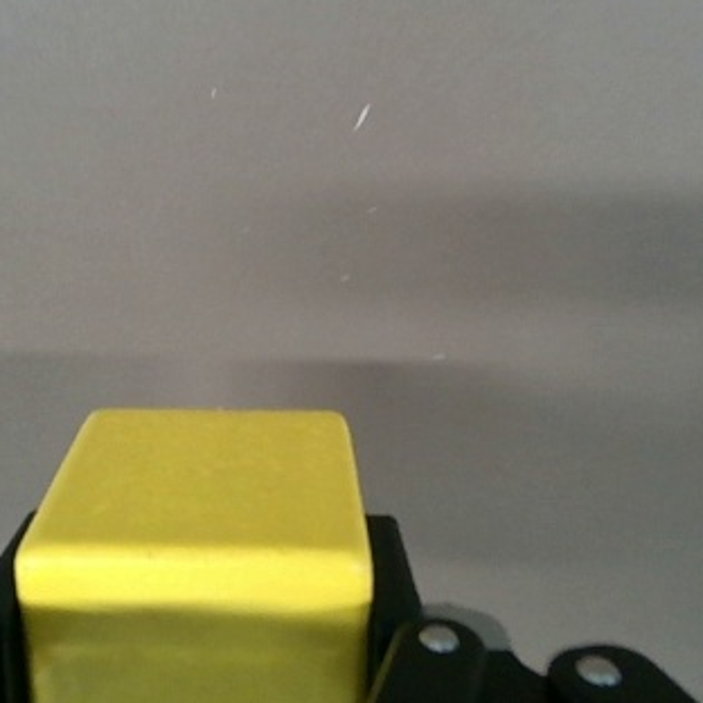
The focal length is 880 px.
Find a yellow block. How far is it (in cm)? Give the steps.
Position in the image: (194, 564)
Endpoints: (19, 597), (370, 597)
Apparent size = 370 - 19 = 351 px
Actual size ~ 5.1 cm
Distance = focal length * actual size / apparent size = 880 * 5.1 / 351 = 12.8 cm
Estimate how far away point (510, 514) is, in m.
0.252
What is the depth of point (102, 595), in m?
0.125
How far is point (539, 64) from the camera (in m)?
0.223
